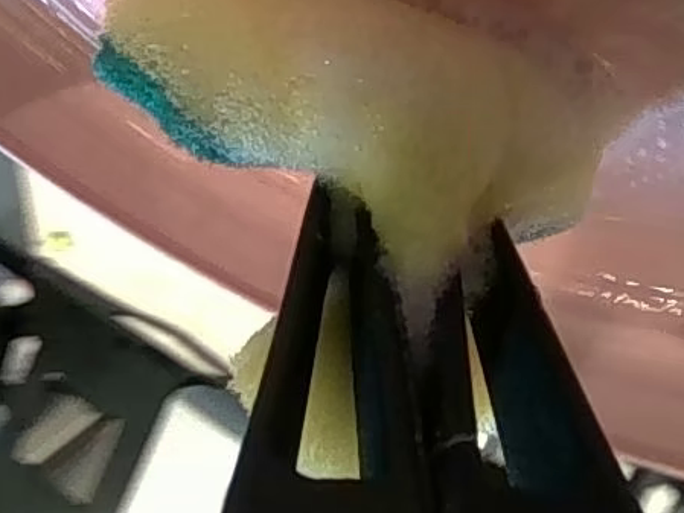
> how far away is the point at <5, 440> from the camera in this shot
Report lengths in millimeters. Return JSON.
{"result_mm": 576}
> Please identify which of the point at <140, 171> and the point at <64, 388> is nearest the camera. Return JSON.
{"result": "point at <140, 171>"}
> How far does the point at <140, 509> lie from the point of view of this shot? Report lengths in millimeters. Return JSON.
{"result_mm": 529}
> What is the distance between the camera and the point at <37, 75>? Report lengths in millimeters. Return JSON.
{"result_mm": 175}
> Give me the range from the camera to the point at <76, 420>. Report lengths in millimeters. Return JSON.
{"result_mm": 552}
> Length of the straight line joining the point at <37, 75> and the point at <64, 388>? Report lengths in millimeters. Return JSON.
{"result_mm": 405}
